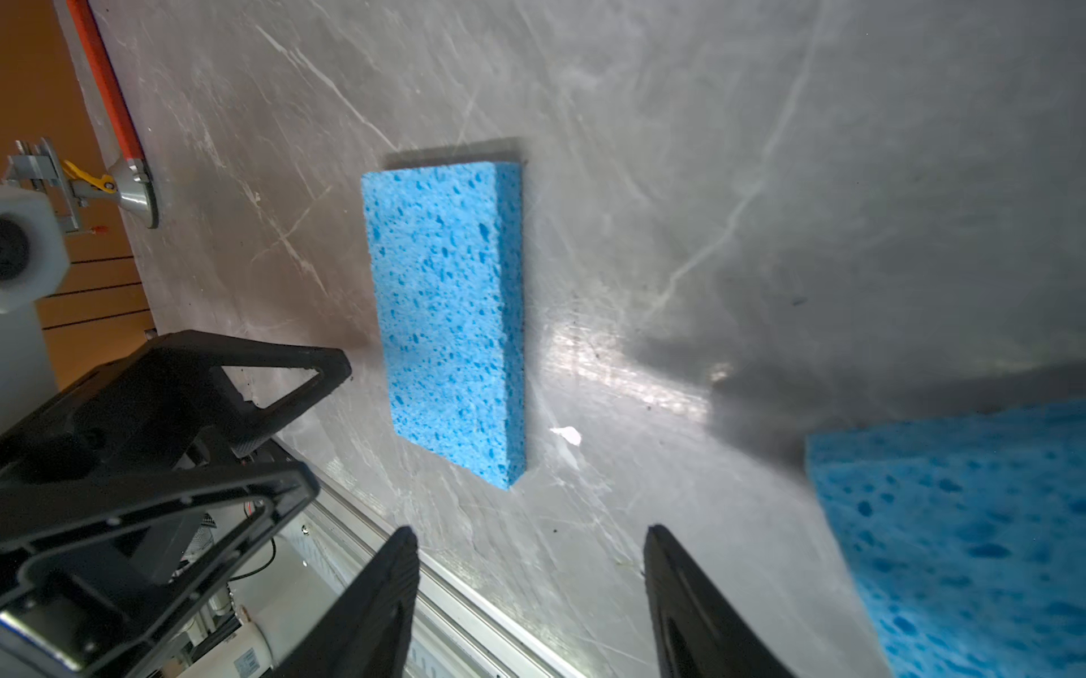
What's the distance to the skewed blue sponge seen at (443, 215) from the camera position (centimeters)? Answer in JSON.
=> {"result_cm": 14.4}
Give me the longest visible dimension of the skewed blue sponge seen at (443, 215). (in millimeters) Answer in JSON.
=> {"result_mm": 121}
